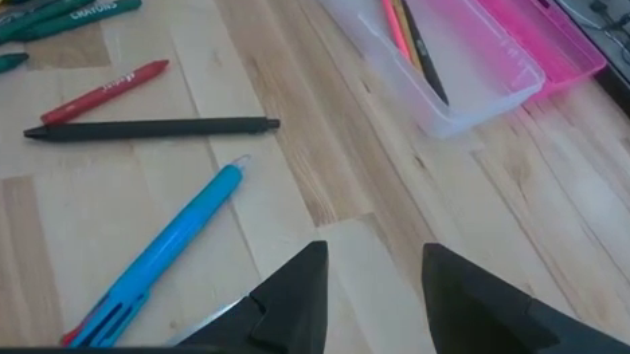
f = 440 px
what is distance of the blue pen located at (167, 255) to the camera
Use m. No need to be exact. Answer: 0.22
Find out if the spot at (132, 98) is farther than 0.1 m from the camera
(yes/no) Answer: Yes.
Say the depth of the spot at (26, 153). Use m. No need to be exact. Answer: 0.24
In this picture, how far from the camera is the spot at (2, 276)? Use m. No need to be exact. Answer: 0.21
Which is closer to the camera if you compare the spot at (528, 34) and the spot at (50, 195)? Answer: spot at (50, 195)
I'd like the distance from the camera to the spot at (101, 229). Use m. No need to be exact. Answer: 0.23
